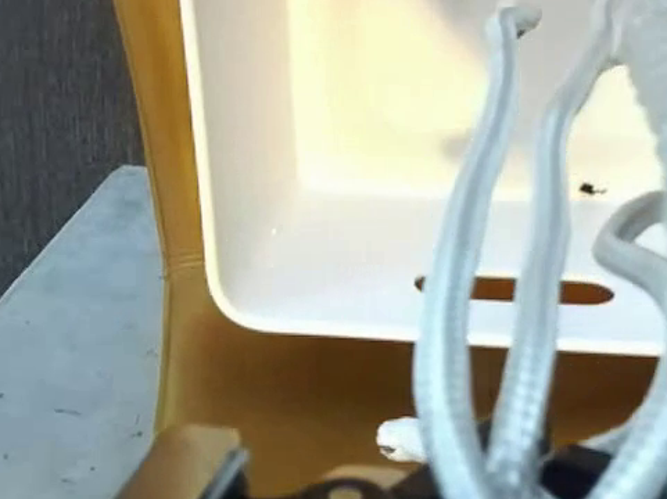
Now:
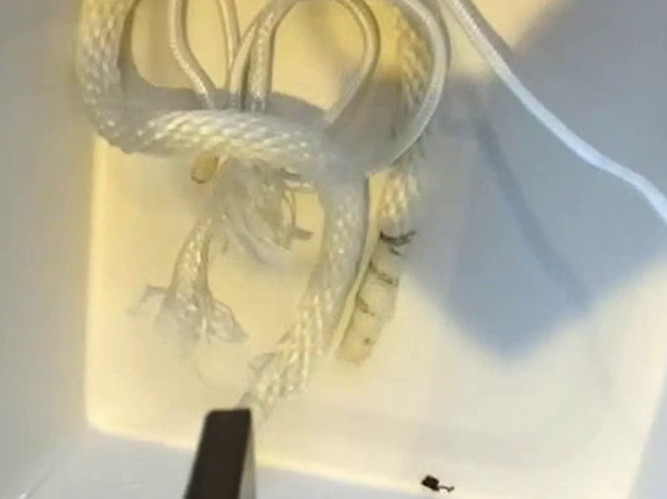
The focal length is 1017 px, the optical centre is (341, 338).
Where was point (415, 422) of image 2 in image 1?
[568, 143]
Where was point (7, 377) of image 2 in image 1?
[255, 138]
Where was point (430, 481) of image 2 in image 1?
[587, 188]
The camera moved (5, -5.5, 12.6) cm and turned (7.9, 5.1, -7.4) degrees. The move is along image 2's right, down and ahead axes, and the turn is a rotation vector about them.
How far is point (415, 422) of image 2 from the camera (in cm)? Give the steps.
In image 1: (568, 143)
Lens distortion: small
Without the rotation = (568, 143) rotated by (-7.9, -5.1, 7.4) degrees = (486, 311)
Shift in y = 311 − 422 = -111 px
Pixels from centre = 311 − 338 = -27 px
Depth = (focal length × move down − pixels from centre × move ahead) ÷ shift = (1017 × (-5.5) − (-27) × 12.6) ÷ (-111) = (-5593.5 − (-340.2)) ÷ (-111) = -5253.3 ÷ (-111) = 47.3 cm
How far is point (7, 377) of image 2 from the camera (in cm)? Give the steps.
In image 1: (255, 138)
Lens distortion: small
Without the rotation = (255, 138) rotated by (-7.9, -5.1, 7.4) degrees = (183, 264)
Shift in x = 183 − 7 = 176 px
Pixels from centre = 183 − 341 = -158 px
Depth = (focal length × move right − pixels from centre × move ahead) ÷ shift = (1017 × 5 − (-158) × 12.6) ÷ 176 = (5085 − (-1990.8)) ÷ 176 = 7075.8 ÷ 176 = 40.2 cm
